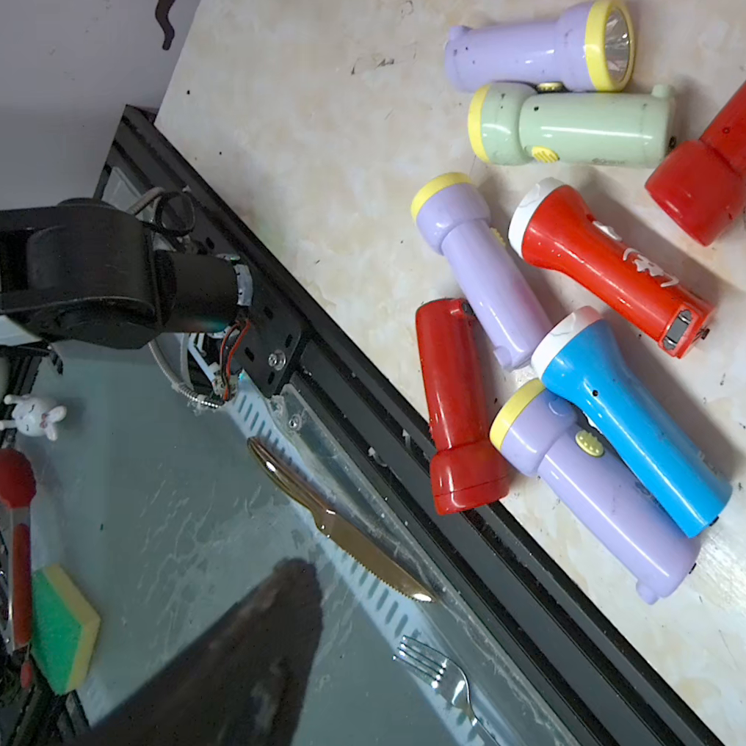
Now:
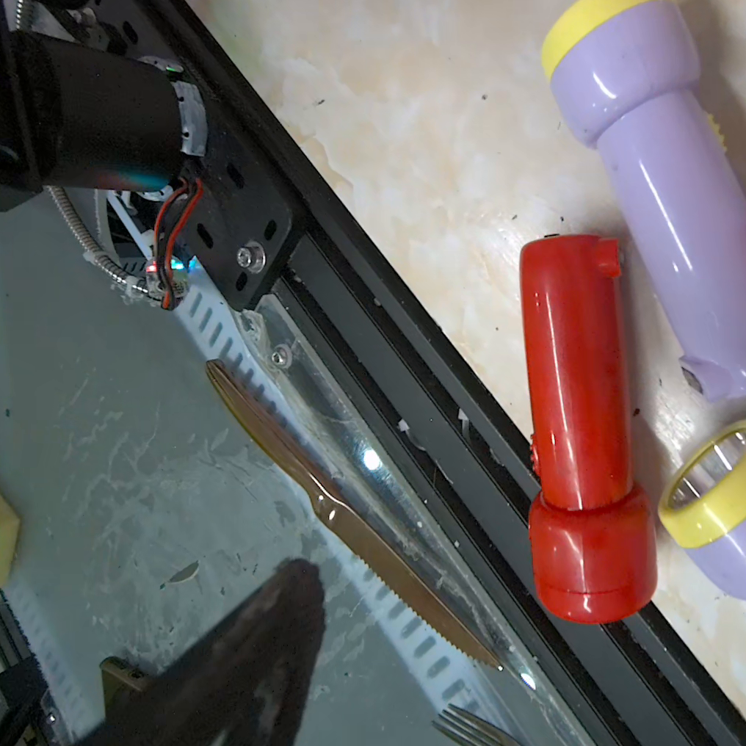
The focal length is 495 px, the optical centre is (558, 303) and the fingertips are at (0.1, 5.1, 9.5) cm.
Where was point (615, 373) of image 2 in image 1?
[468, 372]
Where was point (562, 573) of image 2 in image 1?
[444, 485]
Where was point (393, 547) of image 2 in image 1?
[367, 535]
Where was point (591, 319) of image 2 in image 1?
[449, 339]
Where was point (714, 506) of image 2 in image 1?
[503, 416]
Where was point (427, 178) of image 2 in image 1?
[376, 292]
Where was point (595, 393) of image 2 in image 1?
[455, 380]
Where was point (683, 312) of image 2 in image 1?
[487, 324]
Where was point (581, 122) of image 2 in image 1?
[431, 242]
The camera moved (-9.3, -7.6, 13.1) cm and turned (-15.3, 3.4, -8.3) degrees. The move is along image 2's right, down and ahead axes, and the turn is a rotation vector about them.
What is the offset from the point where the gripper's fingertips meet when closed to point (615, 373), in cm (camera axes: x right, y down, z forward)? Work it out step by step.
In image 1: (468, 372)
Lens distortion: small
Without the rotation = (468, 372) rotated by (15.3, -3.4, 8.3) degrees = (437, 223)
Parallax in x = 437 − 615 = -178 px
Pixels from centre = 437 − 558 = -121 px
Depth = (focal length × move right − pixels from centre × move ahead) ÷ parallax = (495 × (-9.3) − (-121) × 13.1) ÷ (-178) = (-4603.5 − (-1585.1)) ÷ (-178) = -3018.4 ÷ (-178) = 17.0 cm
Right of the camera ≈ 1.9 cm
Down from the camera ≈ 2.2 cm
From the fingertips = (right, down, depth) − fingertips = (1.9, 2.2, 17.0) − (0.1, 5.1, 9.5) = (1.8, -2.9, 7.5) cm
If I closed now, would that point be between the fingertips? no
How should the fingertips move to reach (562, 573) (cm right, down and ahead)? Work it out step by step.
In image 1: (444, 485)
Lens distortion: small
Without the rotation = (444, 485) rotated by (15.3, -3.4, 8.3) degrees = (405, 328)
Parallax in y = 328 − 573 = -245 px
Pixels from centre = 328 − 303 = 25 px
Depth = (focal length × move down − pixels from centre × move ahead) ÷ parallax = (495 × (-7.6) − 25 × 13.1) ÷ (-245) = (-3762 − 327.5) ÷ (-245) = -4089.5 ÷ (-245) = 16.7 cm
Right of the camera ≈ 0.1 cm
Down from the camera ≈ 8.5 cm
From the fingertips = (right, down, depth) − fingertips = (0.1, 8.5, 16.7) − (0.1, 5.1, 9.5) = (0.0, 3.4, 7.2) cm
If I closed now, would that point be between the fingertips? no
